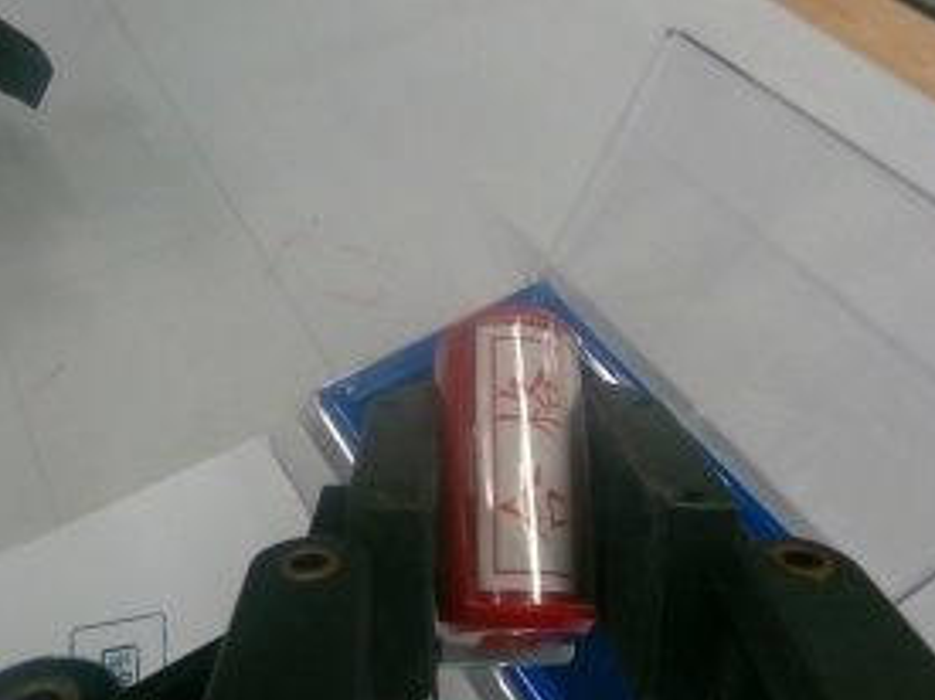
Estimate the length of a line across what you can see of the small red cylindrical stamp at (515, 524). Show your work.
Real size ≈ 4.6 cm
Edge pixels: (512, 307), (517, 650)
Apparent size = √((517 − 512)² + (650 − 307)²) = 343 px
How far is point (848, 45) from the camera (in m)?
0.386
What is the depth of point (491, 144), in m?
0.308
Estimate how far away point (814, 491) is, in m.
0.219
